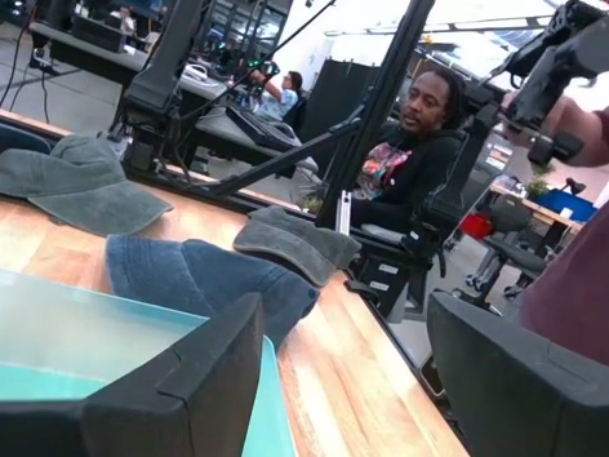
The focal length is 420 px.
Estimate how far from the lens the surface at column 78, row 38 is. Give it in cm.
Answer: Its depth is about 104.0 cm.
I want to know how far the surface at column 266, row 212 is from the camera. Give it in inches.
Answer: The depth is 28.1 in.
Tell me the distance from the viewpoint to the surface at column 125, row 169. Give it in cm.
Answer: Its depth is about 70.0 cm.
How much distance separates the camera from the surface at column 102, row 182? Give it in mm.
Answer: Estimated at 529 mm.
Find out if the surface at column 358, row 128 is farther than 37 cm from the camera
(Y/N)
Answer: Y.
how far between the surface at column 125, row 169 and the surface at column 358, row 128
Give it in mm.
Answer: It's about 421 mm.
